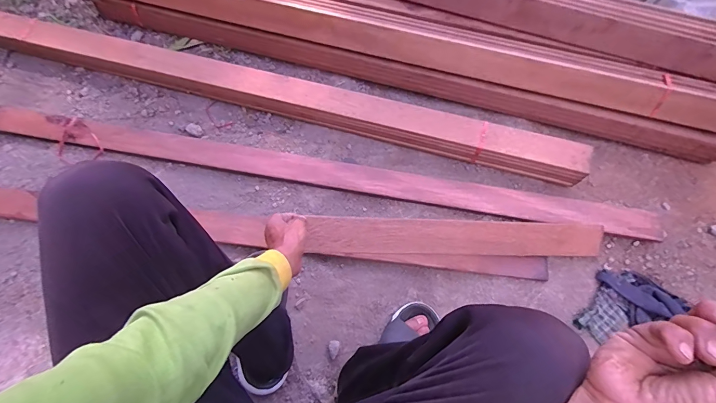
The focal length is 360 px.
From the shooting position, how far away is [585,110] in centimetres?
80.2

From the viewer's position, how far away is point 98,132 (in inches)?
32.56

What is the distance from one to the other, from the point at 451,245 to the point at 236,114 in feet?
1.891

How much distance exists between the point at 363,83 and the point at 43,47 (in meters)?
0.782

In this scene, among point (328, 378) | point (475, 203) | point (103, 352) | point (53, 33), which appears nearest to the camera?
point (103, 352)

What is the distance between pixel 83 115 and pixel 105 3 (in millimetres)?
296

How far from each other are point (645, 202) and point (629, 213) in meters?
0.066

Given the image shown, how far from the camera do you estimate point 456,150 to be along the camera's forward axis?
0.783m

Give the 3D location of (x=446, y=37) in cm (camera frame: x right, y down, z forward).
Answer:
(18.9, -34.8, 78.6)

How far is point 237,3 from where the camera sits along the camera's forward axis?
0.832m

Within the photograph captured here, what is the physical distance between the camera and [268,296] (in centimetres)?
43.0

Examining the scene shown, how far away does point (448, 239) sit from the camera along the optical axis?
2.223 feet

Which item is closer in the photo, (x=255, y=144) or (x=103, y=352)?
(x=103, y=352)

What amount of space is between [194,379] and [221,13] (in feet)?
2.648

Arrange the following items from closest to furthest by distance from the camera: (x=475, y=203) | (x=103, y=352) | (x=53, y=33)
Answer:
(x=103, y=352) < (x=475, y=203) < (x=53, y=33)

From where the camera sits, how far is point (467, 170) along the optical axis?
2.669 ft

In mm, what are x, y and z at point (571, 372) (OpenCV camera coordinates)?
(168, 135, 279)

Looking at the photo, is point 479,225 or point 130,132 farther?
point 130,132

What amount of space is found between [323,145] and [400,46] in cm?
27.4

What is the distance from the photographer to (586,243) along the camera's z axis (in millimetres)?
729

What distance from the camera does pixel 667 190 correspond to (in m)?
0.791

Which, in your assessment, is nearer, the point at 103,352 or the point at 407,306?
the point at 103,352

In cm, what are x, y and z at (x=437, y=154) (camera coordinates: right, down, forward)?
(17.6, -10.3, 80.9)
